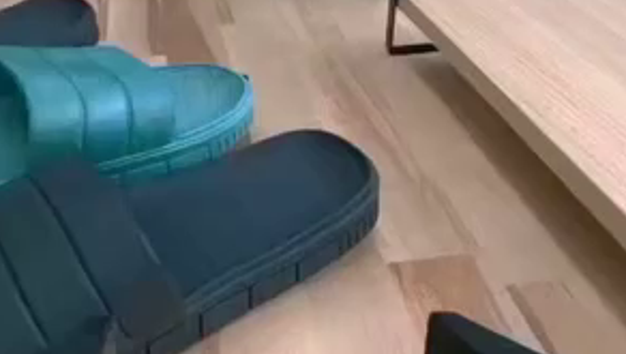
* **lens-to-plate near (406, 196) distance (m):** Not in frame.
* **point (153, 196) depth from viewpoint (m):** 0.298
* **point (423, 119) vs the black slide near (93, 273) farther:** point (423, 119)
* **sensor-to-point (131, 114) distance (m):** 0.329
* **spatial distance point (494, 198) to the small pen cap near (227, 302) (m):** Not in view.
